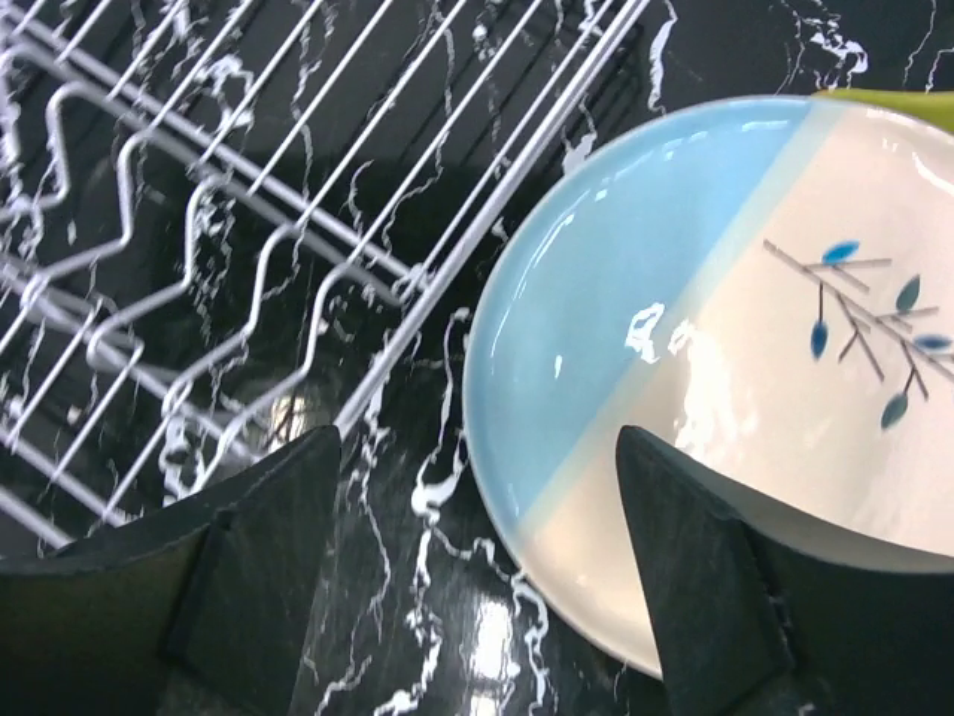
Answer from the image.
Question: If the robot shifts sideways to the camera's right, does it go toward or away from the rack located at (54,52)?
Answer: away from

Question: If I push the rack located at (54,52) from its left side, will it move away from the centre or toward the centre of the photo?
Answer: toward the centre

